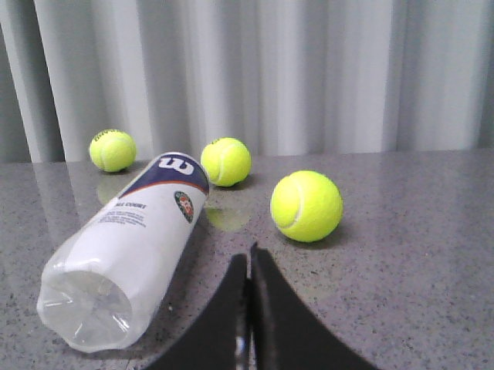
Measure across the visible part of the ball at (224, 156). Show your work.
Actual size ≈ 6.5 cm
Opposite edges: (215, 139), (238, 182)
Size in the image = sqrt((238 - 215)^2 + (182 - 139)^2) = 49 px
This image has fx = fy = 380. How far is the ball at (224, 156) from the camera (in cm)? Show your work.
Distance = focal length * actual size / size in the image = 380 * 6.5 / 49 = 50.4 cm
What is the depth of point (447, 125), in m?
0.65
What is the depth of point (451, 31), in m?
0.60
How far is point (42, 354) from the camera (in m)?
0.24
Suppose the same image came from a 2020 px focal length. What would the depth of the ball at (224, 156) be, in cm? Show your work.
Distance = focal length * actual size / size in the image = 2020 * 6.5 / 49 = 268.0 cm
